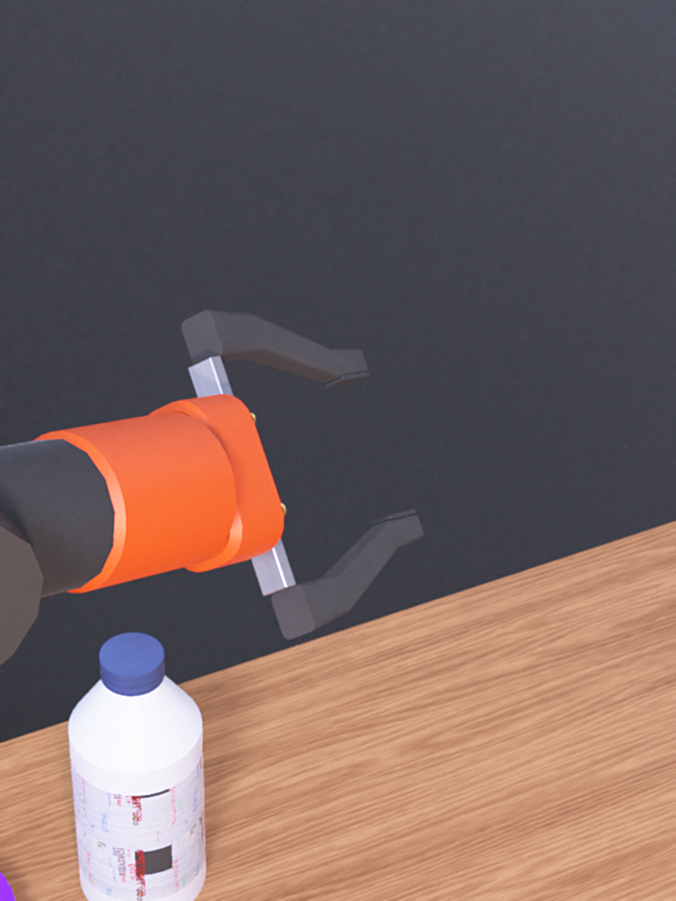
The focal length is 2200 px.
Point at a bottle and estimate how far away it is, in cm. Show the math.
Position in the image: (138, 780)
Edges: (71, 769), (202, 765)
Size in pixels = sqrt((202 - 71)^2 + (769 - 765)^2) = 131 px
Real size: about 6.3 cm
Depth = focal length * real size / size in pixels = 2200 * 6.3 / 131 = 105.8 cm
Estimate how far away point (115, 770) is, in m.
1.031
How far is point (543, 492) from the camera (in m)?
2.400
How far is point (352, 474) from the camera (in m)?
2.418
